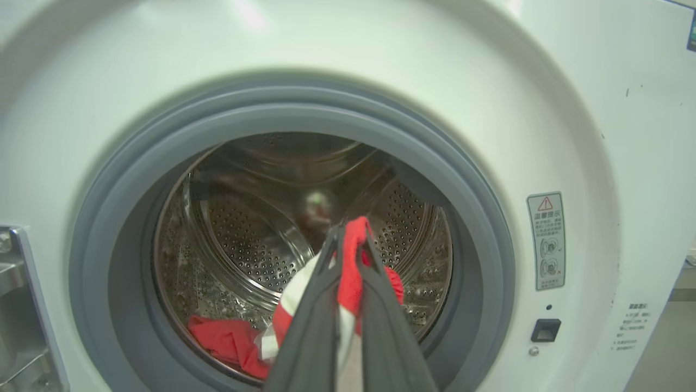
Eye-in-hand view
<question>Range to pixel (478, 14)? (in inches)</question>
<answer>5.7 inches</answer>
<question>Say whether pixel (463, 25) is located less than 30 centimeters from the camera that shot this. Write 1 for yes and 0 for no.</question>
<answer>1</answer>
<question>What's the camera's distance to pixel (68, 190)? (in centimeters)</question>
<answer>16.6 centimeters</answer>
